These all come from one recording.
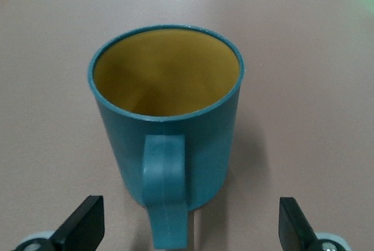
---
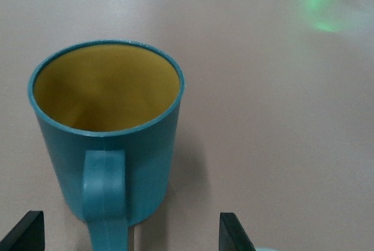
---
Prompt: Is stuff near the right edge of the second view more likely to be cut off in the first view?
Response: yes

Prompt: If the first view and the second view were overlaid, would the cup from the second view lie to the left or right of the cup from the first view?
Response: left

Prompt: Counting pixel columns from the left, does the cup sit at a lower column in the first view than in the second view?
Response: no

